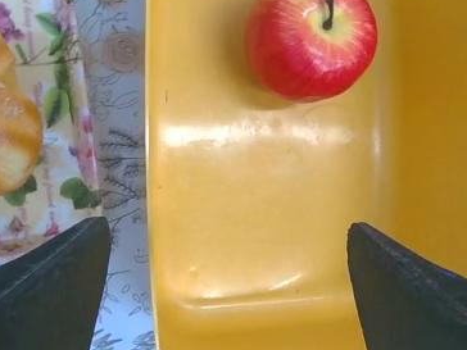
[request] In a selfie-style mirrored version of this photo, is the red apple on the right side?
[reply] no
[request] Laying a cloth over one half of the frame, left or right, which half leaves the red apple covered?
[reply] right
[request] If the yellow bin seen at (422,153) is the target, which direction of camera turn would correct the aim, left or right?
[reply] right
